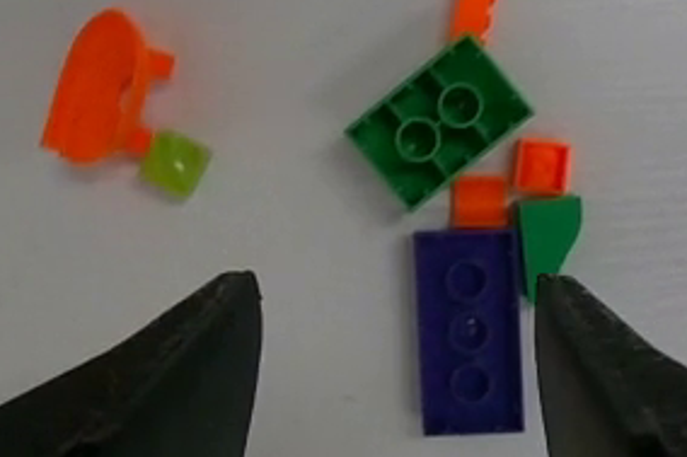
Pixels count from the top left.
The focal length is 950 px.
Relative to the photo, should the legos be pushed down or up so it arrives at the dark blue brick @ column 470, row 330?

down

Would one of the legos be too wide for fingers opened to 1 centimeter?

yes

